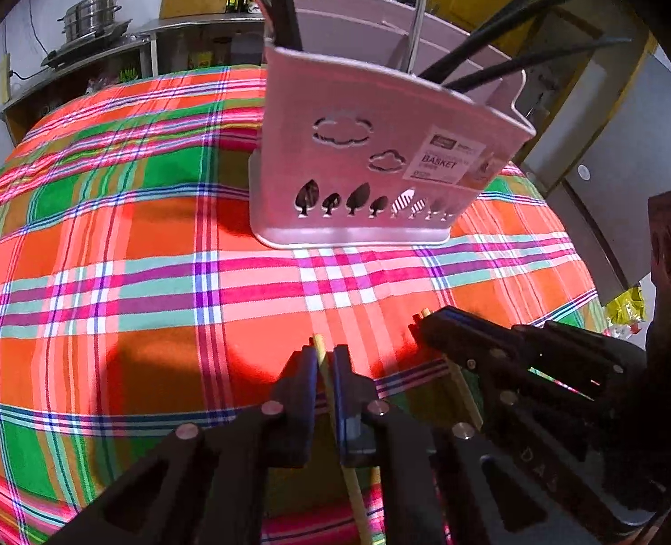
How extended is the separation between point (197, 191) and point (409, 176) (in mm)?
128

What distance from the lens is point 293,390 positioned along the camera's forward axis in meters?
0.09

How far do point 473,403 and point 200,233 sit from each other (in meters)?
0.18

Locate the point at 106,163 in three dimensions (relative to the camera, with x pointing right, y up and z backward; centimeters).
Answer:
(-17.9, 8.9, -14.9)

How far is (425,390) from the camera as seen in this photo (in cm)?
13.1

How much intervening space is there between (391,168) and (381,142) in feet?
0.06

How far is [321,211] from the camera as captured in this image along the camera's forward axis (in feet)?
0.48

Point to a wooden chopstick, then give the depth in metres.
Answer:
[354, 490], 0.096 metres

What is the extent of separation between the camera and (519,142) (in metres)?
0.11

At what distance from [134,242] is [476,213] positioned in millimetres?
265

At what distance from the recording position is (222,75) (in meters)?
0.29

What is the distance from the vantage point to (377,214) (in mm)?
157

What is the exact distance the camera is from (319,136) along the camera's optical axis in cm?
10.1

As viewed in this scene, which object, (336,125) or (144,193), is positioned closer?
(336,125)

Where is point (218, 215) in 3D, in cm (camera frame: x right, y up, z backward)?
(-7.0, 3.5, -15.2)

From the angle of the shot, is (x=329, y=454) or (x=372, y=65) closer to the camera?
(x=372, y=65)

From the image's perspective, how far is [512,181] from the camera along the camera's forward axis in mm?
282

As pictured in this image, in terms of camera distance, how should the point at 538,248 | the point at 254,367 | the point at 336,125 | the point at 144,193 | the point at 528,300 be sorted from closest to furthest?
the point at 336,125 → the point at 254,367 → the point at 144,193 → the point at 528,300 → the point at 538,248
